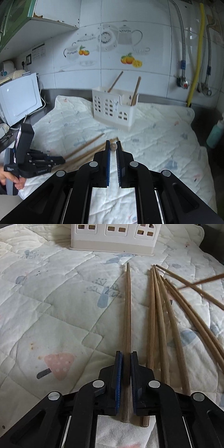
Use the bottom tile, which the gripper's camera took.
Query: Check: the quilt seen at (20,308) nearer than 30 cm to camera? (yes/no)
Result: yes
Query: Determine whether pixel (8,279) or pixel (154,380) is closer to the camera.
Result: pixel (154,380)
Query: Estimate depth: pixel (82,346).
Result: 13.4 cm
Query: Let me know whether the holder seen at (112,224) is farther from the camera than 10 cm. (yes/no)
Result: yes
